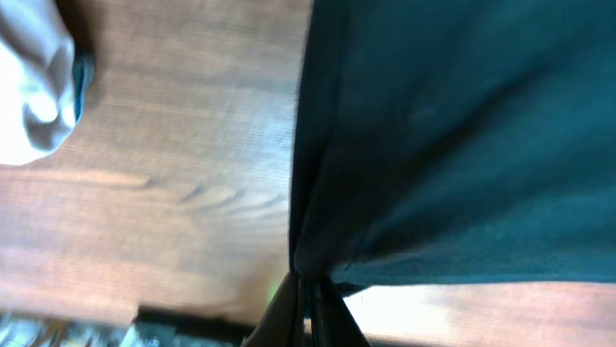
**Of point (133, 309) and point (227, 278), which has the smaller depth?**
point (227, 278)

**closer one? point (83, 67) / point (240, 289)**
point (83, 67)

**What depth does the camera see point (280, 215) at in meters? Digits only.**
0.256

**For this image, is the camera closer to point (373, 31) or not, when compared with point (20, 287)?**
Yes.

